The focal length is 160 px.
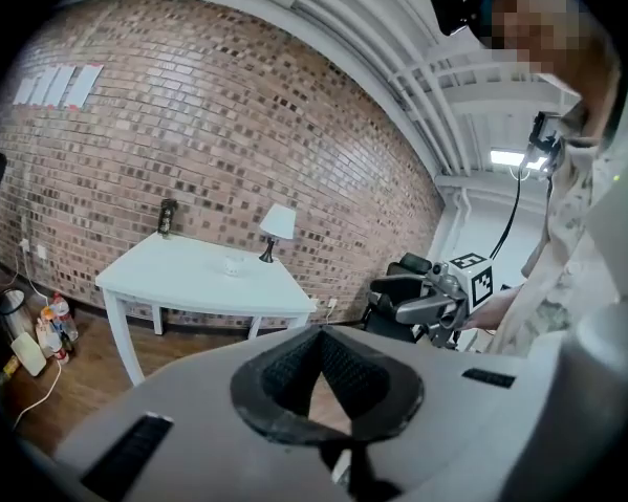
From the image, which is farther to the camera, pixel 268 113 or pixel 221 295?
pixel 268 113

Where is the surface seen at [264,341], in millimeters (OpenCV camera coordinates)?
(-29, 53, 84)

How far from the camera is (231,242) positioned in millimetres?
971

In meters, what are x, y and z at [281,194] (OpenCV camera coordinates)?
(-0.221, -0.384, 1.030)

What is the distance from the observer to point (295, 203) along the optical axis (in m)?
1.101

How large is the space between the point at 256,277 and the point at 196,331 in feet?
2.877

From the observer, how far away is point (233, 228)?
3.119ft

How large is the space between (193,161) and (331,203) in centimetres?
99.8

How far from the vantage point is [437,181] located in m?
1.977

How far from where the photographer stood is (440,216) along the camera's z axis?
255.5cm

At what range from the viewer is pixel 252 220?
99.5 centimetres

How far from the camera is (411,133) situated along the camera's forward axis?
4.725 feet

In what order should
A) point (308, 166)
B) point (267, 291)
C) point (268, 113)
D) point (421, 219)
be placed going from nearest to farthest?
point (267, 291)
point (268, 113)
point (308, 166)
point (421, 219)

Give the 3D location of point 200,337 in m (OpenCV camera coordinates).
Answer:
(-0.911, 0.694, 1.022)

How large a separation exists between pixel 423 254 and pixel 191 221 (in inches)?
128.93

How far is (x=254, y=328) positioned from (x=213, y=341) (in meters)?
0.360

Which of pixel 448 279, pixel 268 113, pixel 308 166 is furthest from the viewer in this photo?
pixel 308 166

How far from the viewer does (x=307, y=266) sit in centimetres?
134.4

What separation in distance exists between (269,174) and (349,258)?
3.492 ft

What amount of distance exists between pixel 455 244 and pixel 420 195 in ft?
3.755

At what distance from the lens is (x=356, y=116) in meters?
1.077

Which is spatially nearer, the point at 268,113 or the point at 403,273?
the point at 268,113

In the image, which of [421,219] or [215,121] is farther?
[421,219]
